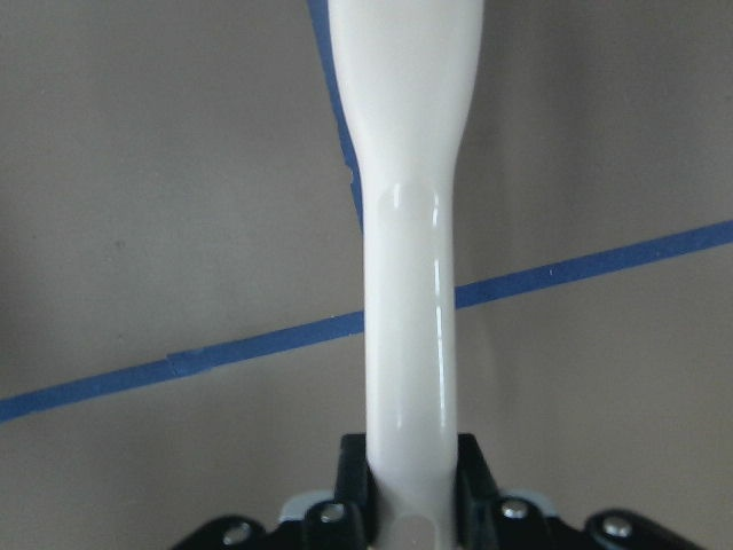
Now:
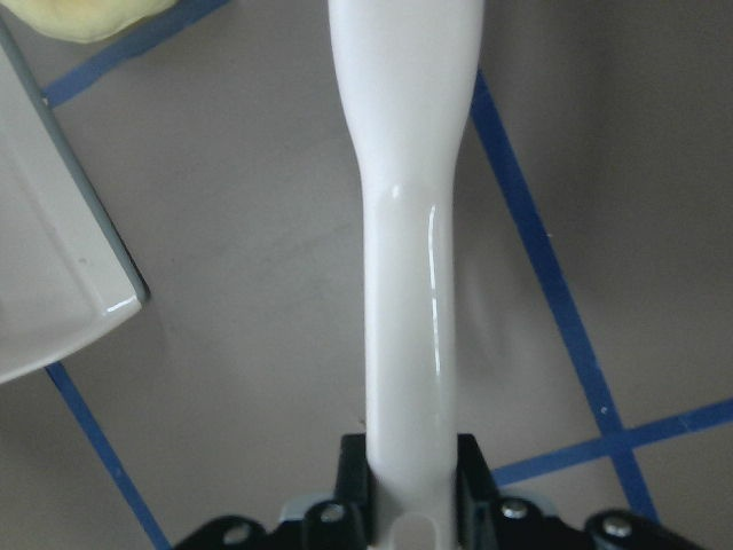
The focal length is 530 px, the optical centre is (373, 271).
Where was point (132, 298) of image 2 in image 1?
out of view
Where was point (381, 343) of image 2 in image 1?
moved
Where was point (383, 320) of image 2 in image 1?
moved
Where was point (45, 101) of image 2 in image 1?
out of view
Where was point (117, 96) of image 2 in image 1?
out of view
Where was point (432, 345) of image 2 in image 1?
moved
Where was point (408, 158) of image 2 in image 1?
moved
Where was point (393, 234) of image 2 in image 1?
moved
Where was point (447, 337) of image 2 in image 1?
moved
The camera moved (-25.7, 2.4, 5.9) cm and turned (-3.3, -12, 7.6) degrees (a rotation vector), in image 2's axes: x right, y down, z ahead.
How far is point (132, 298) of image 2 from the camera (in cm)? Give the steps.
Same point in image 1: out of view, so can't triangulate
Estimated depth ≈ 24.7 cm
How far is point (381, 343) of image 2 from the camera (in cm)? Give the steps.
Same point in image 1: it moved, so can't triangulate
Estimated depth ≈ 13.6 cm
